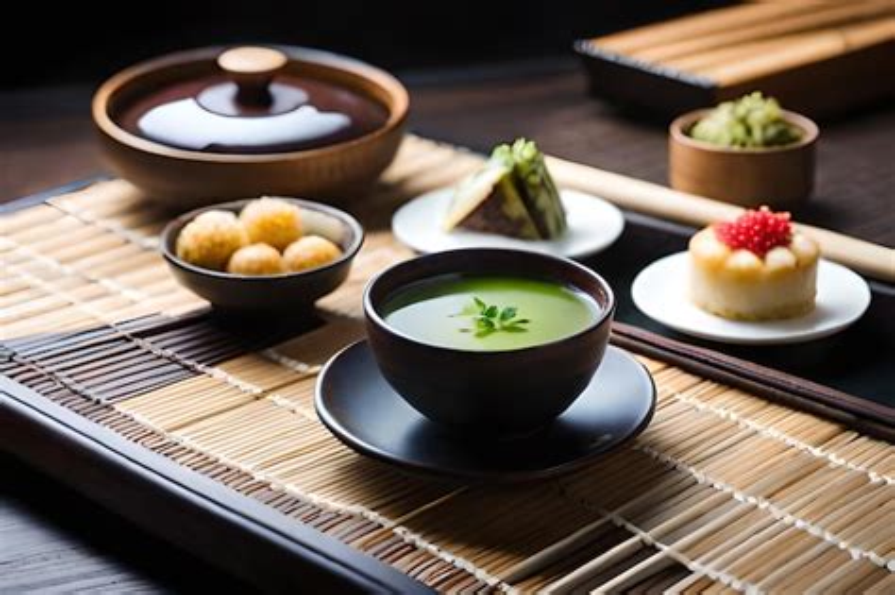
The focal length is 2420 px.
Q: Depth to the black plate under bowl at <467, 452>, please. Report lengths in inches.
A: Somewhere near 44.3 inches.
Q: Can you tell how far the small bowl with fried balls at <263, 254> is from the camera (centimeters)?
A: Around 129.3 centimeters.
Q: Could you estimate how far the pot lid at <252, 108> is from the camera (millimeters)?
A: The pot lid at <252, 108> sits about 1460 millimeters away.
